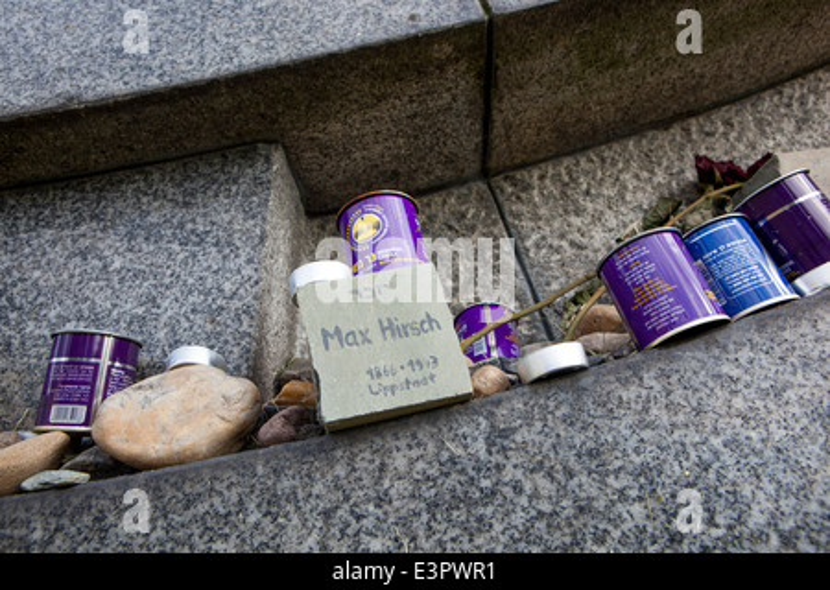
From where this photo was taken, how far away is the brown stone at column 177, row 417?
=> about 18.7 in
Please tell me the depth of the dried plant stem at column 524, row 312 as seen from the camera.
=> about 20.6 in
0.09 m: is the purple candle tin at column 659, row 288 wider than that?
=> no
